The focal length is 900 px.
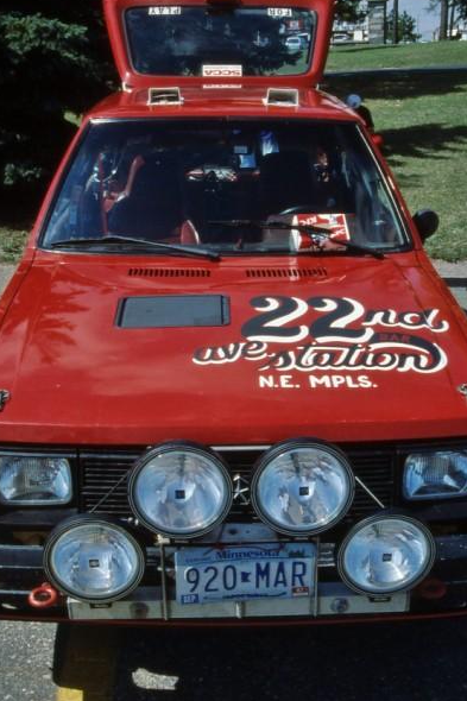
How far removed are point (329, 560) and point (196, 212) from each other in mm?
1826

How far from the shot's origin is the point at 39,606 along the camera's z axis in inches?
104

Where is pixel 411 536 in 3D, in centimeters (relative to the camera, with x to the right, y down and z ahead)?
(50, 52, 252)

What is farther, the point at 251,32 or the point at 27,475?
the point at 251,32

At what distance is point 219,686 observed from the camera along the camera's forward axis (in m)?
3.00

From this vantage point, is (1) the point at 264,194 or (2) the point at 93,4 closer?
(1) the point at 264,194

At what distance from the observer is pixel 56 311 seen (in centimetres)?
323

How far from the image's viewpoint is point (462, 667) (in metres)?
3.06

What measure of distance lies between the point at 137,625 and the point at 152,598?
14cm

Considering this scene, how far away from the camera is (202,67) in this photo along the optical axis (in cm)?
610

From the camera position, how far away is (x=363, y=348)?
2950 millimetres

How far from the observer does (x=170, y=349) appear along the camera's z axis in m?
2.94

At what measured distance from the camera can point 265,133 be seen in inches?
160

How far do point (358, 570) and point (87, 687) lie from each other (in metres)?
1.08

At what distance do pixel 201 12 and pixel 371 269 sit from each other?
3.33 meters

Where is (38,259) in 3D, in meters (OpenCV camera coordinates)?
(-0.79, -0.37, 3.69)

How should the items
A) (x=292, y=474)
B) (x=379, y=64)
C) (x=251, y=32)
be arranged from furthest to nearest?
(x=379, y=64) → (x=251, y=32) → (x=292, y=474)

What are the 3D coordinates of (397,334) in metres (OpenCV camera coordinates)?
(0.56, -0.05, 3.06)

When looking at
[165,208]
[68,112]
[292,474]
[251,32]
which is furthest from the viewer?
[68,112]

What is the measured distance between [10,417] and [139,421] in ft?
1.26

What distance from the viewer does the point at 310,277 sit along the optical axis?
3.49m

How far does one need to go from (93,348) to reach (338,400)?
0.84 metres

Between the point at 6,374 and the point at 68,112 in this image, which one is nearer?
the point at 6,374
